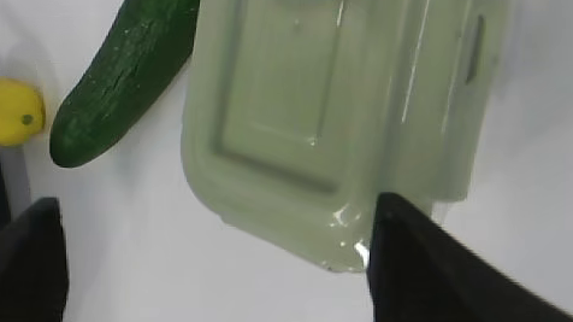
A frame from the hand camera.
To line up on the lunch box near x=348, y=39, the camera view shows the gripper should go up.
